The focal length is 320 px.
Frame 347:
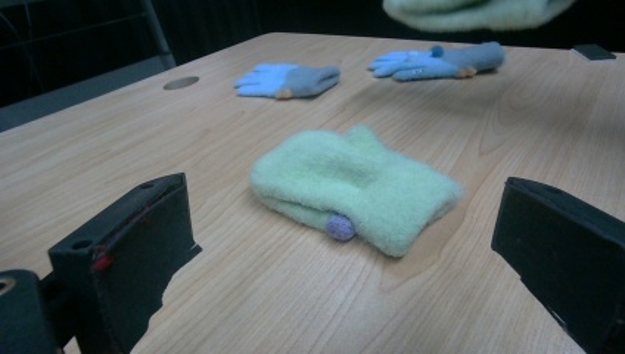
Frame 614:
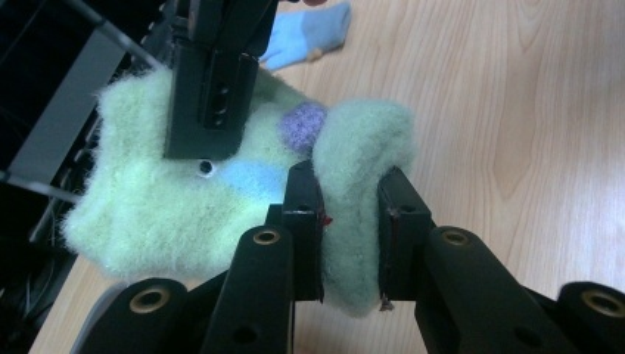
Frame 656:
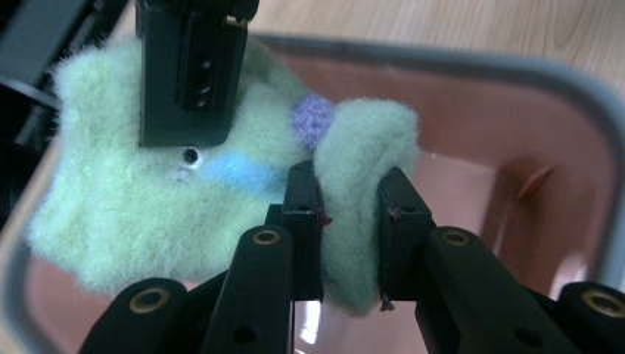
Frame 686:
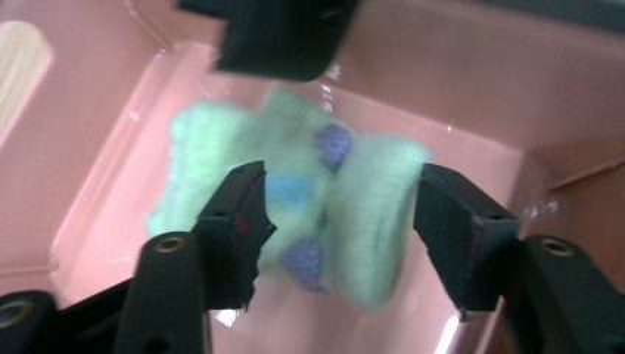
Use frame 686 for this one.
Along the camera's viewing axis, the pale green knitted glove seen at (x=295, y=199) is 12.0 cm out.
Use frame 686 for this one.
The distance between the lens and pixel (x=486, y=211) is 7.2 cm.
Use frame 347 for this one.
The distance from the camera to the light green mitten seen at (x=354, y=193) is 17.4 cm.
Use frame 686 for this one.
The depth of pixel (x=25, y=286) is 17.2 cm.
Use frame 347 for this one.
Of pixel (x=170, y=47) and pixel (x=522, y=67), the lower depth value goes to pixel (x=522, y=67).
